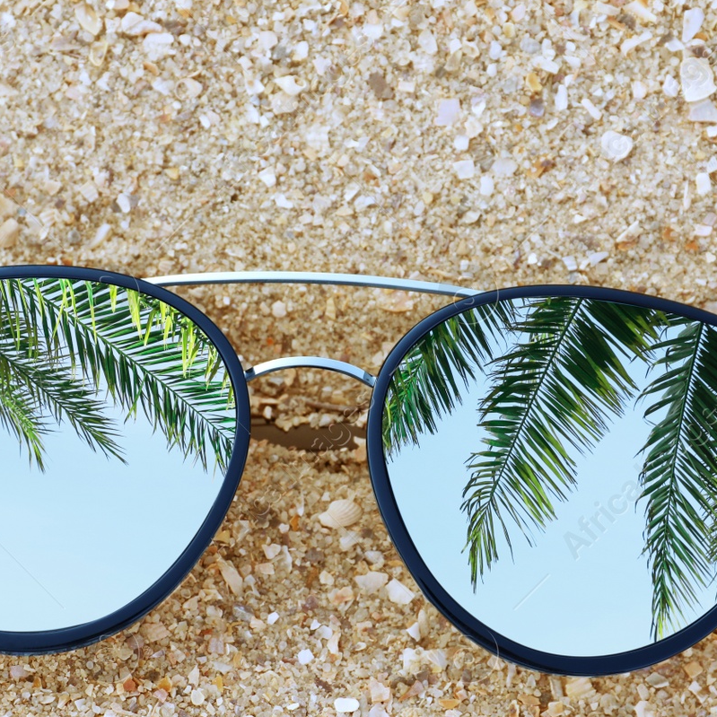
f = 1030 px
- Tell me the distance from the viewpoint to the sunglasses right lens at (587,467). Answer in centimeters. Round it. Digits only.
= 14
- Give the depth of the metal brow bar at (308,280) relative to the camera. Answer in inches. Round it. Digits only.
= 6
